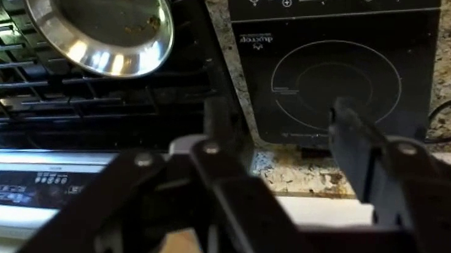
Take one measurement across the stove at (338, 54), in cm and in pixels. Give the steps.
True size ≈ 28.7 cm
Edge pixels: (242, 65), (435, 45)
Size in pixels = sqrt((435 - 242)^2 + (65 - 45)^2) = 194 px
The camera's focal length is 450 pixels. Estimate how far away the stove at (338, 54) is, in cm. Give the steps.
Distance = focal length * true size / size in pixels = 450 * 28.7 / 194 = 66.6 cm
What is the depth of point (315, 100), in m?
0.772
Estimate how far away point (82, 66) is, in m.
0.823
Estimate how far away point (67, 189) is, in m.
0.916
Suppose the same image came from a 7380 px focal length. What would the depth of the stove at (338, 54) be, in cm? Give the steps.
Distance = focal length * true size / size in pixels = 7380 * 28.7 / 194 = 1091.8 cm
